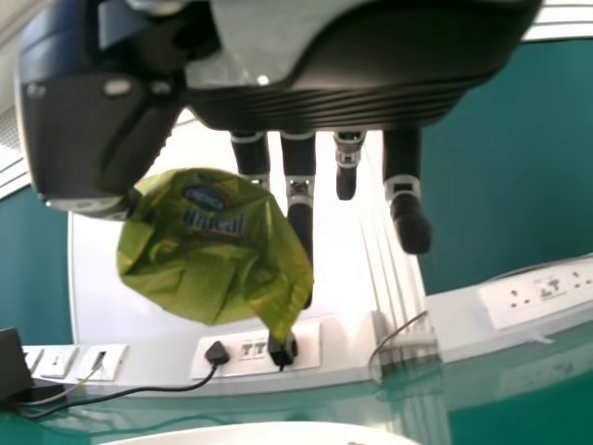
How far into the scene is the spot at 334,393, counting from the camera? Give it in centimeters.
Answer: 43.4 cm
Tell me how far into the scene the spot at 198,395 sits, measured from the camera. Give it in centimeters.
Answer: 50.6 cm
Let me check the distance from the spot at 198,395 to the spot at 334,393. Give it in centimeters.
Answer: 23.1 cm
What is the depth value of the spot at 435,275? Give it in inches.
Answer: 22.6 in
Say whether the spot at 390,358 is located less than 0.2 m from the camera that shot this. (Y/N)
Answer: N
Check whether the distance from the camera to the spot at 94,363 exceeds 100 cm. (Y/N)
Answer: N
